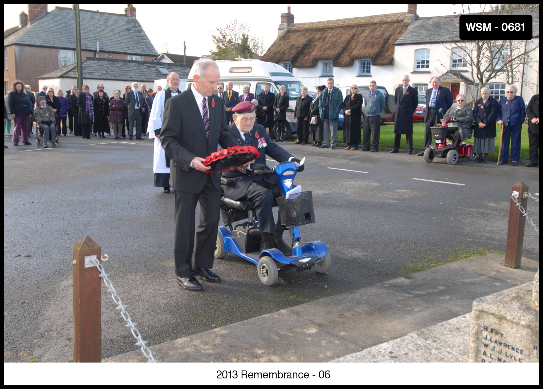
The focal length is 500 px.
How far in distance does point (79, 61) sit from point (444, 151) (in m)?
20.5

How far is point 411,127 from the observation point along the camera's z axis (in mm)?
16328

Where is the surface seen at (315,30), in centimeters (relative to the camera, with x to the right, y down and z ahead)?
(434, -1627, 4956)

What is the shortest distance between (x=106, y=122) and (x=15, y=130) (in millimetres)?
4383

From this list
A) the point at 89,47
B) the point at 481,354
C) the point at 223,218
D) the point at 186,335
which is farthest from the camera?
the point at 89,47

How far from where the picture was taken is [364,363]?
3387mm

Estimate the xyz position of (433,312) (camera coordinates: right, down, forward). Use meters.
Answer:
(1.49, 1.08, 4.59)

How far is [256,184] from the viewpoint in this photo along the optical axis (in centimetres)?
562

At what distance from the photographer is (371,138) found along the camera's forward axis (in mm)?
20625

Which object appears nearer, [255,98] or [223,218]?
[223,218]

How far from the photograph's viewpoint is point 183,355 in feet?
12.3

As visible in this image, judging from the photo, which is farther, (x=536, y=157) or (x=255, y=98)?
(x=255, y=98)

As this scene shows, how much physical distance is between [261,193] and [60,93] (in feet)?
68.8

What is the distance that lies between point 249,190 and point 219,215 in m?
0.45

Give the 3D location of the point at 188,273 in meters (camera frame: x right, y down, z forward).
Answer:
(-0.87, 0.83, 5.25)

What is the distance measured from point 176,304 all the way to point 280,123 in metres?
16.9

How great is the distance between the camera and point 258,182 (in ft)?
19.1

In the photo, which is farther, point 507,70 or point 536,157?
point 507,70

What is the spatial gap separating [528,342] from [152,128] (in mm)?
7088

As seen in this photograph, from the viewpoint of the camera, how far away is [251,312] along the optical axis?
463 centimetres

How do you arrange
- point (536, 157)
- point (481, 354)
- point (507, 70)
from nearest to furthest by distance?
point (481, 354) < point (536, 157) < point (507, 70)

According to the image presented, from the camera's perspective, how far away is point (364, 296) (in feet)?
16.3

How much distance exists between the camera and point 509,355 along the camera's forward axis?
3.13 meters
